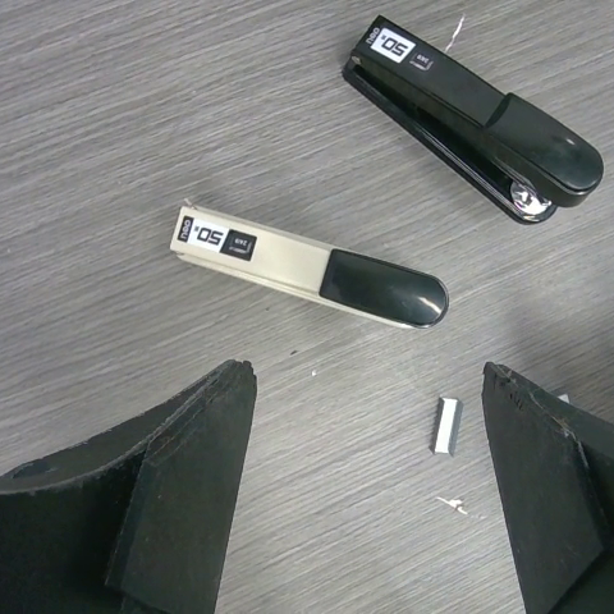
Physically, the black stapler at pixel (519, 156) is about 14.2 cm in length.
